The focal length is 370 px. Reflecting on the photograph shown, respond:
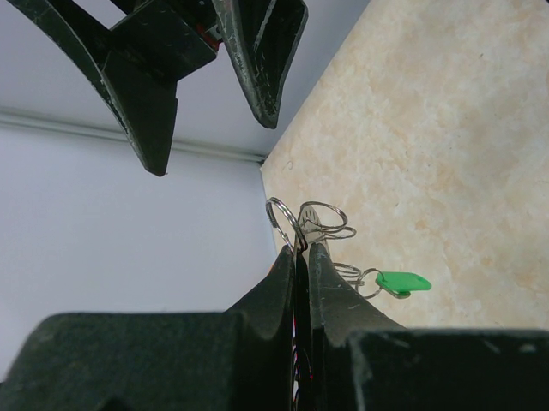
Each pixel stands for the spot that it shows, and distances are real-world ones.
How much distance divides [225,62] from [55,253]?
517mm

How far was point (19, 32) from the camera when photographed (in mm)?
700

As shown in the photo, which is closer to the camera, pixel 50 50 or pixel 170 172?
pixel 50 50

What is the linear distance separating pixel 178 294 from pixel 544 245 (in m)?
0.667

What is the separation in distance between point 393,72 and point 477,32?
0.154m

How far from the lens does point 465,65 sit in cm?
47.6

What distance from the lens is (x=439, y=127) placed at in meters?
0.504

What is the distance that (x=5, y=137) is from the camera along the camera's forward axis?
83.1 centimetres

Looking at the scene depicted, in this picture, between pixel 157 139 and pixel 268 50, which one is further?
pixel 157 139

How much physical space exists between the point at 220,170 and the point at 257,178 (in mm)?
108

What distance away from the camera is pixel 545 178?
1.220 ft

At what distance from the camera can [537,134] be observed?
1.260 ft

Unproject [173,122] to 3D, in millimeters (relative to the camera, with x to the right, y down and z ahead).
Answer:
(-64, -54, 244)

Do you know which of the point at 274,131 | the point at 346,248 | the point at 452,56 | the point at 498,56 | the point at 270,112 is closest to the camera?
the point at 270,112

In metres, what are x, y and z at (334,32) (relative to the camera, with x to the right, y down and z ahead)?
(0.126, -0.365, 0.768)

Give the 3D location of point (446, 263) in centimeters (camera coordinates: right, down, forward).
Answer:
(23.0, 7.7, 47.6)

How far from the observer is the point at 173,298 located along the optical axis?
2.600ft

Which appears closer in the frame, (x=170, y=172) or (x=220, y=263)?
(x=220, y=263)

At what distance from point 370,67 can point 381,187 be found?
227mm

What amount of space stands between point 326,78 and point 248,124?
10.77 inches

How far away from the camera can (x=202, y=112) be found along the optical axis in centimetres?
92.2

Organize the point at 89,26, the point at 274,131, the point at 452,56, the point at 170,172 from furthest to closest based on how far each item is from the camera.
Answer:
the point at 274,131, the point at 170,172, the point at 452,56, the point at 89,26

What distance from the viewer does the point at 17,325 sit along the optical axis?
66.3 cm
